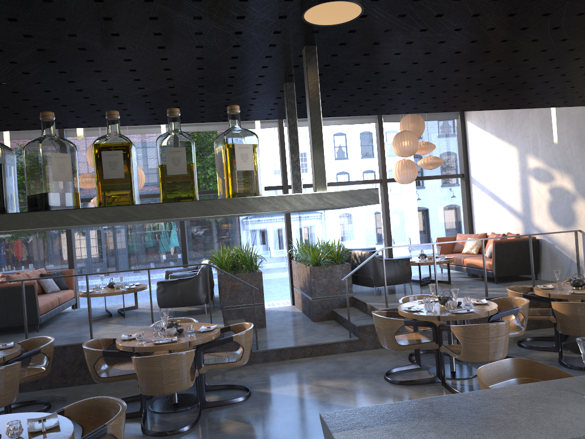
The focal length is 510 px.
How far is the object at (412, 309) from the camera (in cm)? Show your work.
Endpoints: (401, 308), (421, 308)
Physical size: about 22.8 cm
Apparent size = 421 - 401 = 20 px
Distance from the camera = focal length * physical size / apparent size = 510 * 22.8 / 20 = 581.4 cm
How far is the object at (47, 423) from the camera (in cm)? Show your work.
Endpoints: (27, 427), (58, 419)
Physical size: about 19.2 cm
Apparent size = sqrt((58 - 27)^2 + (427 - 419)^2) = 32 px
Distance from the camera = focal length * physical size / apparent size = 510 * 19.2 / 32 = 306.0 cm
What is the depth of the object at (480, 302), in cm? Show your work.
Endpoints: (471, 301), (487, 302)
Physical size: about 19.3 cm
Apparent size = sqrt((487 - 471)^2 + (302 - 301)^2) = 16 px
Distance from the camera = focal length * physical size / apparent size = 510 * 19.3 / 16 = 615.2 cm
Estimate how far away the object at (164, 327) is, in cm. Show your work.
Endpoints: (164, 315), (164, 337)
Physical size: about 22.9 cm
Apparent size = 337 - 315 = 22 px
Distance from the camera = focal length * physical size / apparent size = 510 * 22.9 / 22 = 530.9 cm
